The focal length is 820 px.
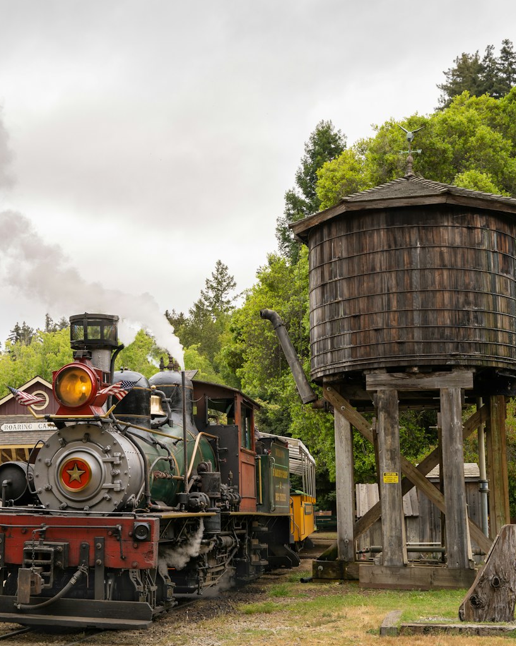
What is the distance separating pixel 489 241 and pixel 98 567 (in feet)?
26.8

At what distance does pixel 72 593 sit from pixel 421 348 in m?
6.50

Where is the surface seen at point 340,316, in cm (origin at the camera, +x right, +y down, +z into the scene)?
(138, -12, 1383)

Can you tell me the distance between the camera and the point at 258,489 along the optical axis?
598 inches

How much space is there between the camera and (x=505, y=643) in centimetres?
808

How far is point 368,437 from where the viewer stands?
14638 mm

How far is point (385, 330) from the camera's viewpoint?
13.3 meters

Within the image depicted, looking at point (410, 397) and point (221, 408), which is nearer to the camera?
point (221, 408)

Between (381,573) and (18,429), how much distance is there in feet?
55.8

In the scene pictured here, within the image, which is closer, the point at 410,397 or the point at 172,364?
the point at 172,364

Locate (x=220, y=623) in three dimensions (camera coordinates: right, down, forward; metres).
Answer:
(-0.46, 3.63, 10.08)

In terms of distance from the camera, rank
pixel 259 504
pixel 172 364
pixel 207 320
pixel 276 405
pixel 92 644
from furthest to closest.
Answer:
pixel 207 320 → pixel 276 405 → pixel 259 504 → pixel 172 364 → pixel 92 644

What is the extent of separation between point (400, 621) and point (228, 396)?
4.94 m

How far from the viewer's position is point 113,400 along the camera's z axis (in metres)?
10.3

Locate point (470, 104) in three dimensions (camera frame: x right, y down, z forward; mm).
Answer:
(7991, -8218, 30885)

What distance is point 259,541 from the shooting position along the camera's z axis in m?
17.5

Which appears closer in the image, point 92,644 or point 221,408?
point 92,644

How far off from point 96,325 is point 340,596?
18.7 feet

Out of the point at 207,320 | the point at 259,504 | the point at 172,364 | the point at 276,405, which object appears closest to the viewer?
the point at 172,364

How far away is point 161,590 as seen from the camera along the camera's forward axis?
10283 mm

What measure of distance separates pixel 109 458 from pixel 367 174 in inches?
709

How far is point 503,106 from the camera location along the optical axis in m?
29.0

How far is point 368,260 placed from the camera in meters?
13.6
